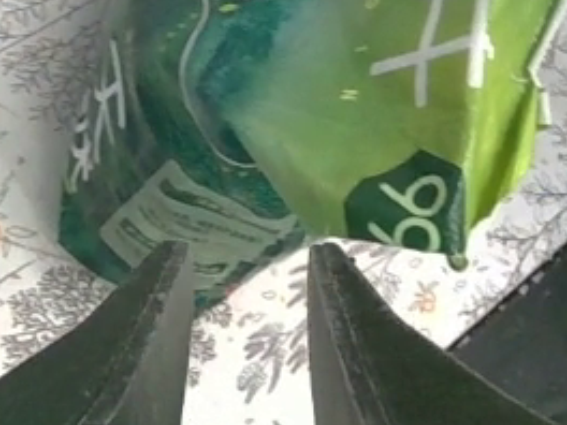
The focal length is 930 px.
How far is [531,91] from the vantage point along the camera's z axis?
21.5 cm

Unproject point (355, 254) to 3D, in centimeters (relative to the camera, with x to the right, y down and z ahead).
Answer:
(3.0, 1.7, 39.0)

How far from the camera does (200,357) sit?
13.84 inches

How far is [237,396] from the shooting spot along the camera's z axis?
0.353m

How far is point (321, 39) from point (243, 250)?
0.085 metres

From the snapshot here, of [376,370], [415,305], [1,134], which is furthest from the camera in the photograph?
[415,305]

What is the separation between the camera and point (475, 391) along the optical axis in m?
0.090

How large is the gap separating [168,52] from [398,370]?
0.537ft

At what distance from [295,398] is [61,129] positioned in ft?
0.451

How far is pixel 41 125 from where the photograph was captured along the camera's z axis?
1.150 ft

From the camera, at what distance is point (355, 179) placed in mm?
199

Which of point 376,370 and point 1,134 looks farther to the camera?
point 1,134

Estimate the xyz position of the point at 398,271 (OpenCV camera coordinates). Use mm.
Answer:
(48, 24, 396)

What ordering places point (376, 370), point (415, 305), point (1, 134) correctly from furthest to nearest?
point (415, 305) → point (1, 134) → point (376, 370)

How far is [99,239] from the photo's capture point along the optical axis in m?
0.314

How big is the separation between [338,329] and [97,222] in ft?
0.704

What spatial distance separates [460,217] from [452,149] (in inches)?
0.58

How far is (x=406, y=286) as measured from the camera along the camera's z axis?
1.300 ft

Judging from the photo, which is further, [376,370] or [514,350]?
[514,350]

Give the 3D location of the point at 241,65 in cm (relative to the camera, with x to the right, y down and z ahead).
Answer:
(-1.1, -3.7, 22.8)

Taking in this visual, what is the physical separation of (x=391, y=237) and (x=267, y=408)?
18.0 cm

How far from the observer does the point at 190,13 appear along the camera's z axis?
0.818 feet

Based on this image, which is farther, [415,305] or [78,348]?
[415,305]
